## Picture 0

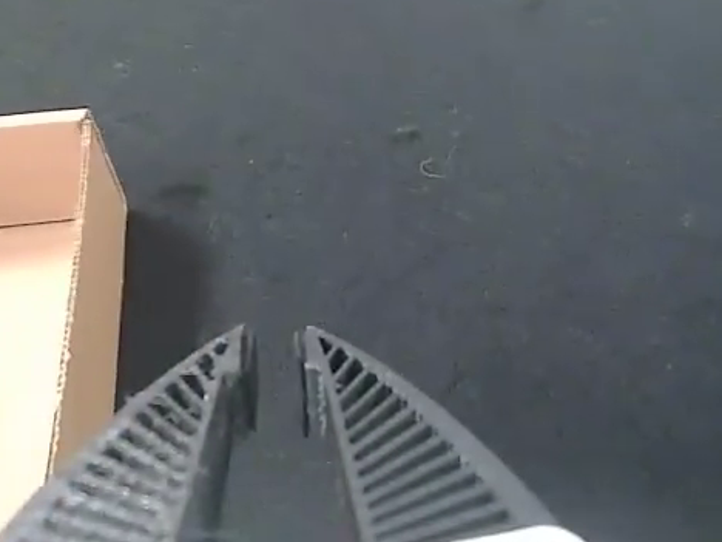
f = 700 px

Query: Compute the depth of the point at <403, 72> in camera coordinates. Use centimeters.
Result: 29.4 cm.
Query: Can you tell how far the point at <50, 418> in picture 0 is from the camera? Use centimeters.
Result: Approximately 22.0 cm.
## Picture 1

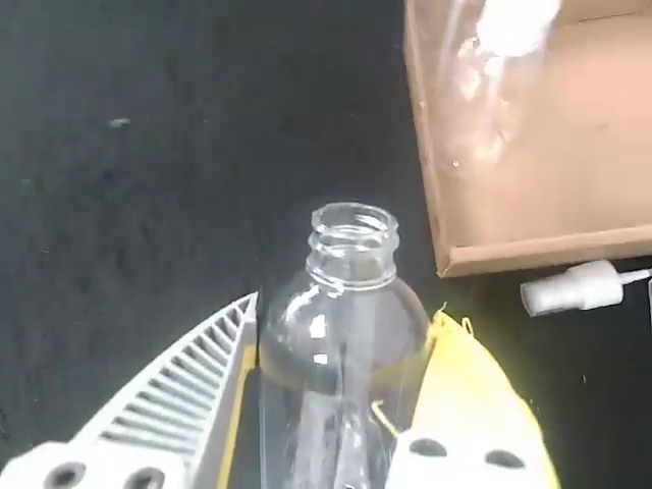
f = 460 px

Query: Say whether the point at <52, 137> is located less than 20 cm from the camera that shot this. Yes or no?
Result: no
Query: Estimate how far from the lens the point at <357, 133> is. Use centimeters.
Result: I'd say 29.4 cm.
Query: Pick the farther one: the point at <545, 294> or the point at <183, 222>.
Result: I think the point at <183, 222>.
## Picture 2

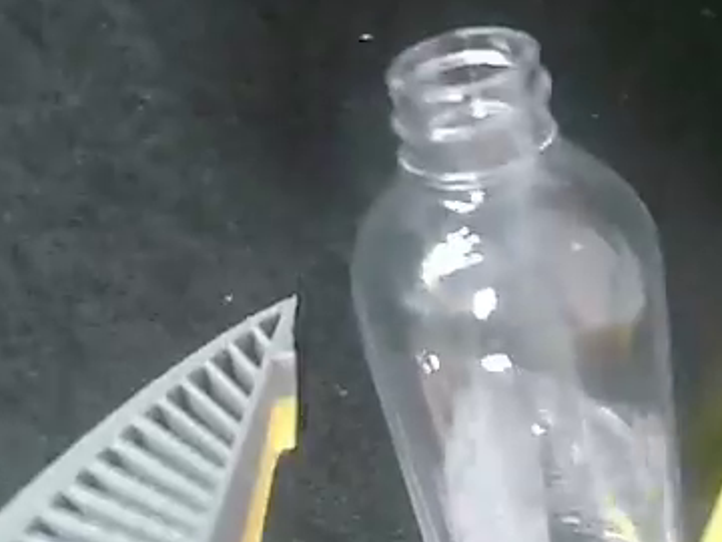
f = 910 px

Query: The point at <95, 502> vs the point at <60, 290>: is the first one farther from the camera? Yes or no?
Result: no
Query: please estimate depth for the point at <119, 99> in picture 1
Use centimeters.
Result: I'd say 33.5 cm.
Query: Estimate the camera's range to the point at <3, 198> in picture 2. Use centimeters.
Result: Around 13.5 cm.
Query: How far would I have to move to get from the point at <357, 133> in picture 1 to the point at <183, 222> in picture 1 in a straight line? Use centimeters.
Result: 12.4 cm
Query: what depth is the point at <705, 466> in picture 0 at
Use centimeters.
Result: The camera is 21.1 cm from the point at <705, 466> in picture 0.
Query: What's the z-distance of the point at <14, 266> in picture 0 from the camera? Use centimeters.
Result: It's 24.8 cm away.
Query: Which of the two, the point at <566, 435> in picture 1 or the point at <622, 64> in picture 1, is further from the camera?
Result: That would be the point at <622, 64> in picture 1.
